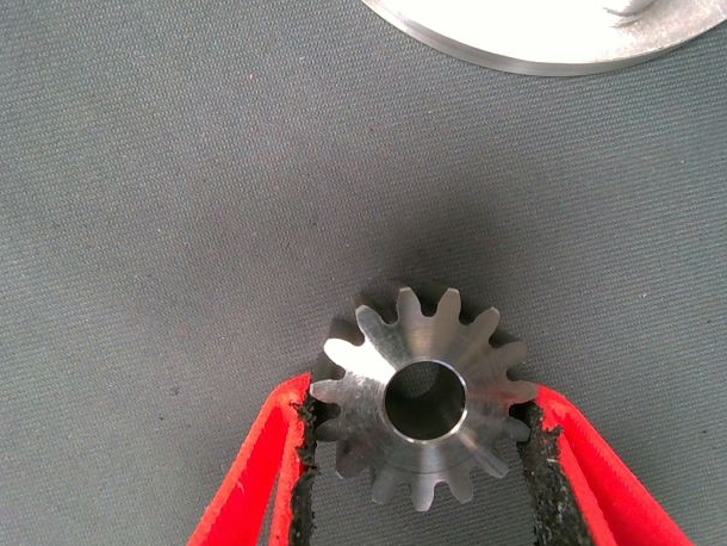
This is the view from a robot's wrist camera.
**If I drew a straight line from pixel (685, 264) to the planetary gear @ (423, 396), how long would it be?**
2.9 in

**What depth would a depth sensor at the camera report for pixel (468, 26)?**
3.9 in

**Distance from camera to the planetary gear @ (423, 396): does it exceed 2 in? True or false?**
true

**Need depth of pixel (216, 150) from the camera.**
4.1 in

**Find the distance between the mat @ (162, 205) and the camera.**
4.1 in

